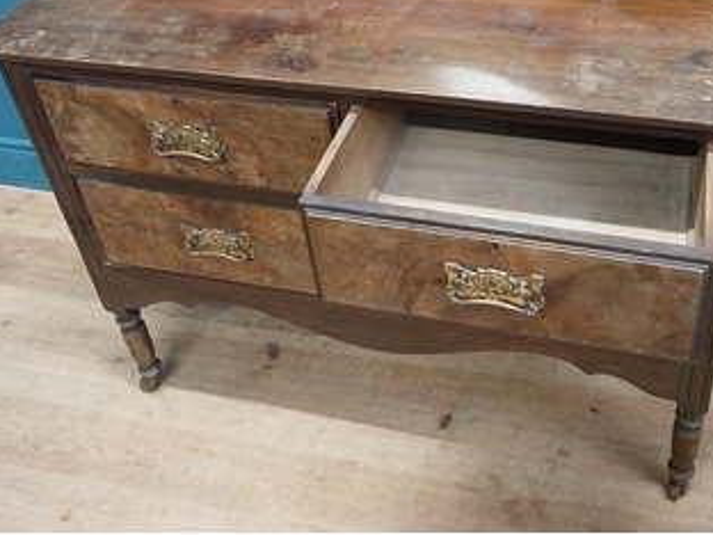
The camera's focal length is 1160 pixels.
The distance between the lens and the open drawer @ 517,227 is 135 cm.
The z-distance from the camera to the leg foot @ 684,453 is 168 cm.
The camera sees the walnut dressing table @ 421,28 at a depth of 154 cm.
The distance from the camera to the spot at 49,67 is 156 cm.
